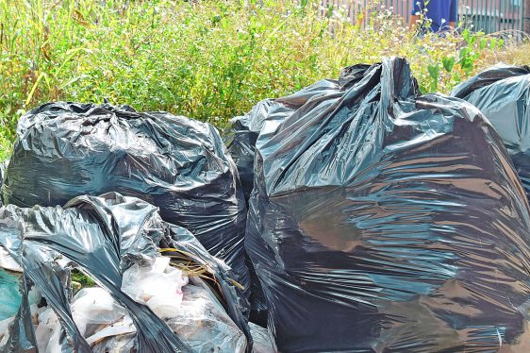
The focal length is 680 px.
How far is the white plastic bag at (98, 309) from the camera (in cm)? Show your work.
Opposite edges: (79, 330), (121, 307)
True span: about 12.7 cm
Apparent span = sqrt((121 - 79)^2 + (330 - 307)^2) = 48 px
Depth = focal length * true span / apparent span = 680 * 12.7 / 48 = 179.9 cm
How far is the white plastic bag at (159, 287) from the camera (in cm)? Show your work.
Opposite edges: (123, 272), (180, 310)
True span: about 17.5 cm
Apparent span = sqrt((180 - 123)^2 + (310 - 272)^2) = 69 px
Depth = focal length * true span / apparent span = 680 * 17.5 / 69 = 172.5 cm
